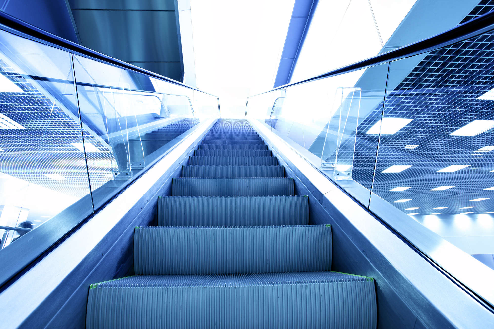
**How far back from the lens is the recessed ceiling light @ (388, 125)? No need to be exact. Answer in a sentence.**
I'd say 3.9 metres.

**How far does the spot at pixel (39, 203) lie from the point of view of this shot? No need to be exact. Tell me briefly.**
Looks like 2.9 metres.

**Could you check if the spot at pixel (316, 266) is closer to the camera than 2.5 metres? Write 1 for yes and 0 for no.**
0

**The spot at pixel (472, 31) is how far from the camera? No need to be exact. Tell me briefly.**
Roughly 2.4 metres from the viewpoint.

